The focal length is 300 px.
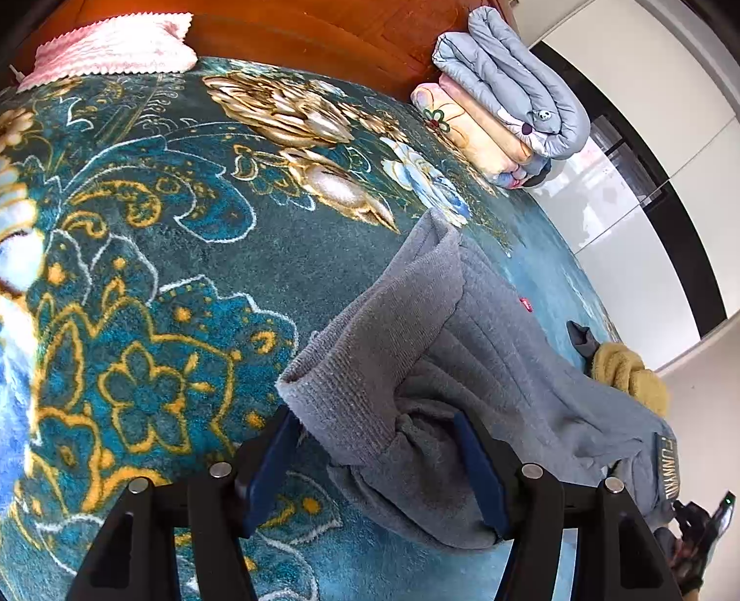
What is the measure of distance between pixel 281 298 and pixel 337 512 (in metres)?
0.109

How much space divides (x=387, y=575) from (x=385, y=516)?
33mm

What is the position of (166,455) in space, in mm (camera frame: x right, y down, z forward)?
(-73, 53, 78)

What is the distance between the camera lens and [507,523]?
55 mm

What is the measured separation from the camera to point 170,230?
13.4cm

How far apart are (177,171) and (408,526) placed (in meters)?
0.243

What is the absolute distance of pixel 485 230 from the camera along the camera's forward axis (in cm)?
46.7

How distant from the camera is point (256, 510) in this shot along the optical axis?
0.060m

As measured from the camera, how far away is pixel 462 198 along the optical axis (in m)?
0.501

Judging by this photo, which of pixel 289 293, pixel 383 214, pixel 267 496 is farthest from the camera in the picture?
pixel 383 214

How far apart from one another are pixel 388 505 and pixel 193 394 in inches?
3.64

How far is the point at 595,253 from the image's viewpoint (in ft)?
4.494

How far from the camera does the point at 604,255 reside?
1.339 metres

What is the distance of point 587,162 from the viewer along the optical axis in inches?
47.94

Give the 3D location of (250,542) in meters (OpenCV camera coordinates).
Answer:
(-0.044, 0.086, 0.076)

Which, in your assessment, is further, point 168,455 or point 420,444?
point 420,444

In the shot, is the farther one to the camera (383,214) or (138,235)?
(383,214)

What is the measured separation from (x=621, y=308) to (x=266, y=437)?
2.009 metres

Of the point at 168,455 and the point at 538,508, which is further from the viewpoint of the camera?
the point at 168,455

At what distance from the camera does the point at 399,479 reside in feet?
0.349

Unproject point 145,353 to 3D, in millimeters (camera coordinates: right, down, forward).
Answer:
(-90, 19, 95)

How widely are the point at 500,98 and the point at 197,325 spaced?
2.742ft

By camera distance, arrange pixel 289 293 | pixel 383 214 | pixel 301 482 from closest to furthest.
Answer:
1. pixel 301 482
2. pixel 289 293
3. pixel 383 214
